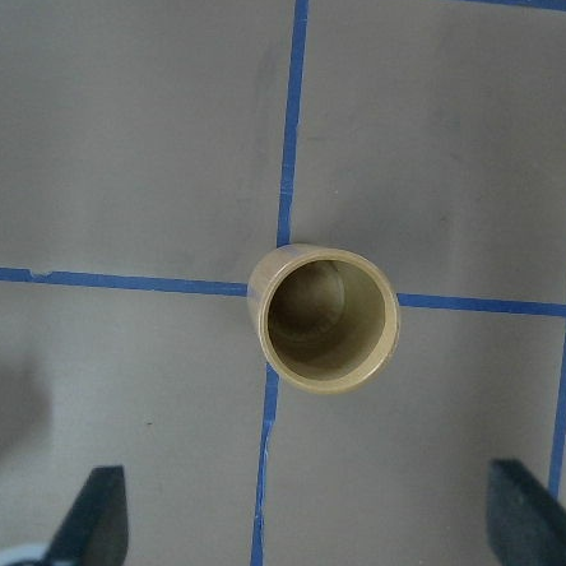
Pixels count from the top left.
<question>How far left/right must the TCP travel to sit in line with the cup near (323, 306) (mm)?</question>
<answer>36 right</answer>
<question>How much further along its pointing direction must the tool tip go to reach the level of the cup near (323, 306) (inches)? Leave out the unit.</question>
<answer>11.4</answer>
